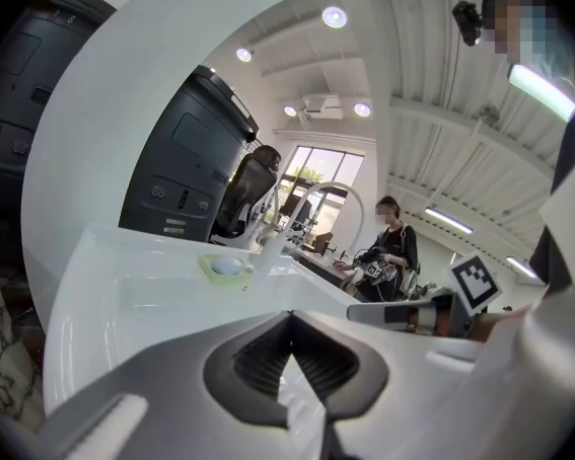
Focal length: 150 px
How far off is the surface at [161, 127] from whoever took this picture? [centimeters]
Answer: Maybe 37.1 centimeters.
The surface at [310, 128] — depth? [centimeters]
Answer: The surface at [310, 128] sits about 562.9 centimeters away.
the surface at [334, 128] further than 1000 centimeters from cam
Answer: no
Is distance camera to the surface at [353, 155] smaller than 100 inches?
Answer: no
